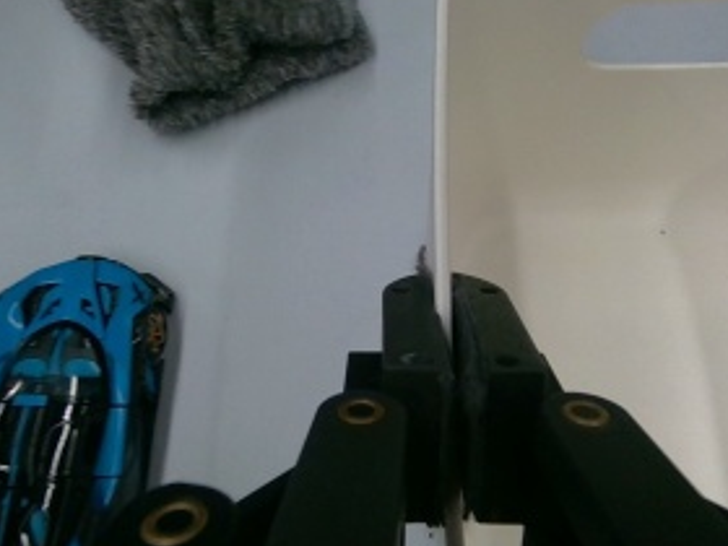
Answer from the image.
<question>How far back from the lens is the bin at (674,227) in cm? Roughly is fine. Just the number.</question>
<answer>24</answer>
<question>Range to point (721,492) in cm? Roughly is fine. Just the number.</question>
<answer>21</answer>
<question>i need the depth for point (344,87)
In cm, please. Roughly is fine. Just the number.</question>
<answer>28</answer>
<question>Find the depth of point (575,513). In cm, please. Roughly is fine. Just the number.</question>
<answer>6</answer>
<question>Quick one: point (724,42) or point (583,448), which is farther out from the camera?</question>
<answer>point (724,42)</answer>
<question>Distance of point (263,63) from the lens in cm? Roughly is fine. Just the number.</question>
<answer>26</answer>
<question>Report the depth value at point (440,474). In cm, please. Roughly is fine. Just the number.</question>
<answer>8</answer>
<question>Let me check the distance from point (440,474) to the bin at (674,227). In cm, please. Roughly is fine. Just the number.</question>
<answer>21</answer>
